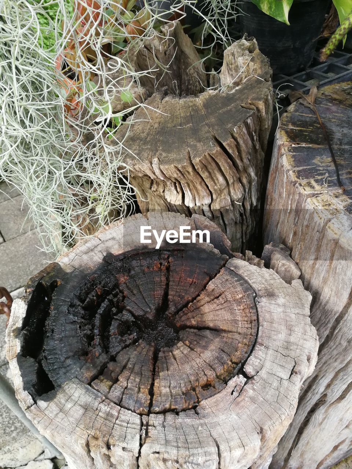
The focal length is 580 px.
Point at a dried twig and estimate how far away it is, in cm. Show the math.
Pixel: (312, 106)
Endpoints: (298, 91), (344, 190)
Size in the image = sqrt((344 - 298)^2 + (190 - 91)^2) = 109 px
Physical size: about 13.7 cm
Depth = focal length * physical size / size in the image = 580 * 13.7 / 109 = 72.9 cm
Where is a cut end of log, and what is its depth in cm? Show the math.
Pixel: (142, 331)
Endpoints: (22, 349), (255, 313)
Size in the image = sqrt((255 - 22)^2 + (349 - 313)^2) = 236 px
Physical size: about 23.8 cm
Depth = focal length * physical size / size in the image = 580 * 23.8 / 236 = 58.5 cm
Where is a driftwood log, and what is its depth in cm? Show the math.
Pixel: (201, 133)
Endpoints: (176, 23), (234, 250)
Size in the image = sqrt((234 - 176)^2 + (250 - 23)^2) = 234 px
Physical size: about 28.0 cm
Depth = focal length * physical size / size in the image = 580 * 28.0 / 234 = 69.4 cm
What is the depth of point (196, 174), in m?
0.660
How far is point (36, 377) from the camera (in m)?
0.548
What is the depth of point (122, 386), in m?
0.541
